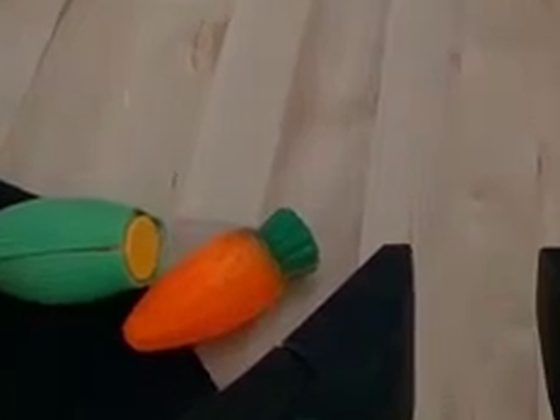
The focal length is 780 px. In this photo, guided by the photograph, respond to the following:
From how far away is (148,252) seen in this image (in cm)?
35.5

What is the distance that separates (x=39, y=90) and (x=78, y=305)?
0.429ft

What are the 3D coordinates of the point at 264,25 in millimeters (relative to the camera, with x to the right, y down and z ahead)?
(-8, -110, 464)

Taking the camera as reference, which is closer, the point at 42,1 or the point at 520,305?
the point at 520,305

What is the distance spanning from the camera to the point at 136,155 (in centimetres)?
42.1

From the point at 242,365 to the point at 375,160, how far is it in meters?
0.130

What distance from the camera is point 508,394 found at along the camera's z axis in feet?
1.207

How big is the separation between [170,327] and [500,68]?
0.248 m

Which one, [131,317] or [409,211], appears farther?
[409,211]

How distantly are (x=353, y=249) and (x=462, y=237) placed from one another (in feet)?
0.192

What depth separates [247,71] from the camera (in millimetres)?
448

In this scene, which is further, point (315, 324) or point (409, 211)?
point (409, 211)

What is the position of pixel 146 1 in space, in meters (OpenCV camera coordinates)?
(-0.077, -0.123, 0.469)

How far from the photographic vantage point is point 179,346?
13.94 inches

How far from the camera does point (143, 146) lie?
0.423 meters

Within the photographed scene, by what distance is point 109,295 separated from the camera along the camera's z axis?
35.3 cm

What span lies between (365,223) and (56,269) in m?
0.150

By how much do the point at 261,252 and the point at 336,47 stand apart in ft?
0.515

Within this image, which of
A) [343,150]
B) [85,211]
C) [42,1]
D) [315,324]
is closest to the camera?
[315,324]

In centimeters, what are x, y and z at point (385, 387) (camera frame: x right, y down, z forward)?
(1.0, 1.6, 7.3)

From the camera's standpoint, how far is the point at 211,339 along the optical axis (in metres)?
0.374

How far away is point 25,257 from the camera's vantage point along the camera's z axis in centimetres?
34.6

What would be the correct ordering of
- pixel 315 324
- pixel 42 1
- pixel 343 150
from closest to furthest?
pixel 315 324 → pixel 343 150 → pixel 42 1
